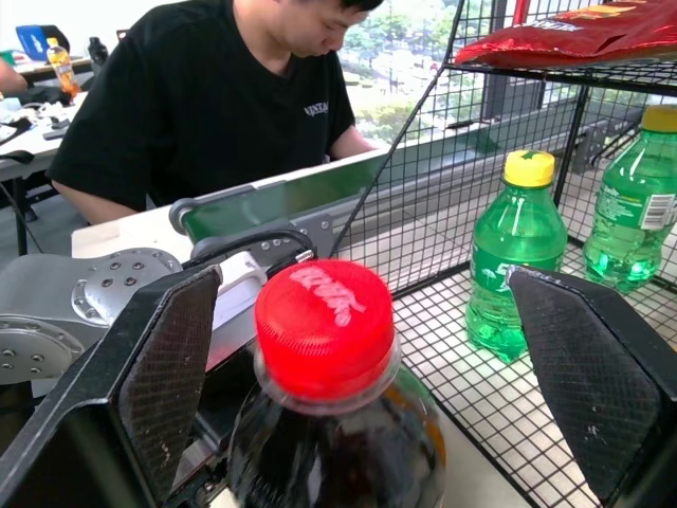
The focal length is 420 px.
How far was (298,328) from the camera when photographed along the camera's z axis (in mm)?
83

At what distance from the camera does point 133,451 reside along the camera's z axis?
0.06 metres

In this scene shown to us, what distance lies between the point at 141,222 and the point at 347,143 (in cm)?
50.5

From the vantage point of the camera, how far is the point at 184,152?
71.1 cm

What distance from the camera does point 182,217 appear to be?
1.360ft

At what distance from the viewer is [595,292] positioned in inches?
2.92

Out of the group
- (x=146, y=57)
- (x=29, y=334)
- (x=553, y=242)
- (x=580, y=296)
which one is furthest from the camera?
(x=146, y=57)

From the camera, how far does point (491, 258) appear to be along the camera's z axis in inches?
10.79

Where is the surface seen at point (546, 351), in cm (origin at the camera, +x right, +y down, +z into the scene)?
(4.4, 2.1, 8.6)

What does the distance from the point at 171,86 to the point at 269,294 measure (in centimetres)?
65.9

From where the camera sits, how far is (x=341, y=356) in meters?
0.08

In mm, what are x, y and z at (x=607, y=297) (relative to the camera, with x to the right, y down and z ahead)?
(48, 8, 73)

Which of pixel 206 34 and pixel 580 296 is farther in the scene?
pixel 206 34

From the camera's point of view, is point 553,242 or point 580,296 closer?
point 580,296

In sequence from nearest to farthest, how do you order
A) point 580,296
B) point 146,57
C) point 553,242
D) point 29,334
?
point 580,296, point 29,334, point 553,242, point 146,57

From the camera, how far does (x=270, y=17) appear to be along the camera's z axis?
2.071 ft

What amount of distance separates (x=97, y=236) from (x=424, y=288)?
451 mm

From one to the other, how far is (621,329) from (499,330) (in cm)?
25.1

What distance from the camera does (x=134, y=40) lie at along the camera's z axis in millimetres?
628

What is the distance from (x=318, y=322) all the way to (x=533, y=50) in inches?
8.05

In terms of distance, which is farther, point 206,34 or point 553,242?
point 206,34

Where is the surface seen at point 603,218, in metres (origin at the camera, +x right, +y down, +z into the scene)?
(0.225, -0.028, 0.346)

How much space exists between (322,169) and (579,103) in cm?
26.7
